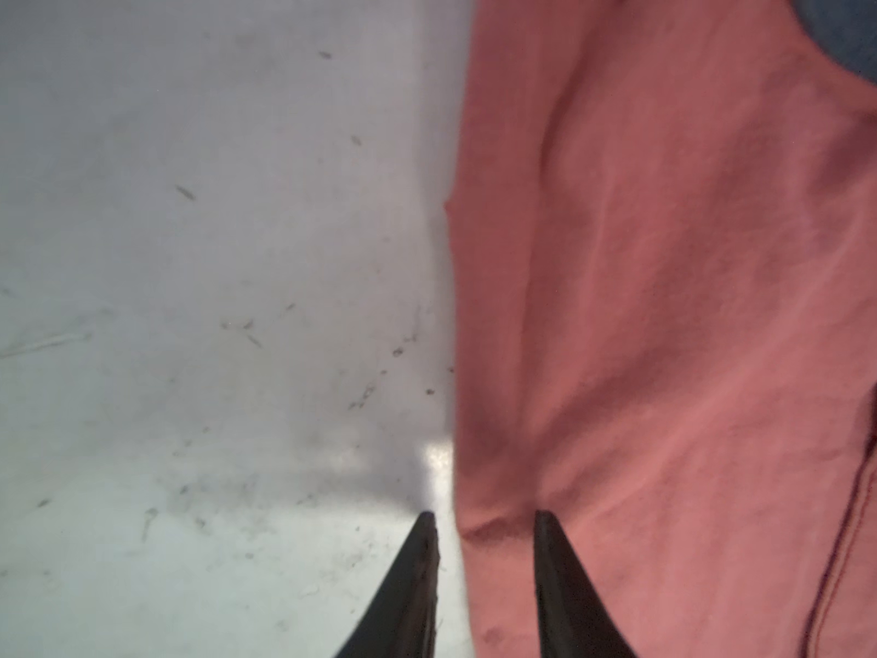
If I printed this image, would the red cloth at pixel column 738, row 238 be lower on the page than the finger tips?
no
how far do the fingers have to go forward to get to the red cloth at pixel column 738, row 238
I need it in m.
0.025 m
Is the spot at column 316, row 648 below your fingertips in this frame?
yes
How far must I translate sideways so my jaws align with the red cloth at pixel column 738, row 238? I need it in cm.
5.9 cm to the right
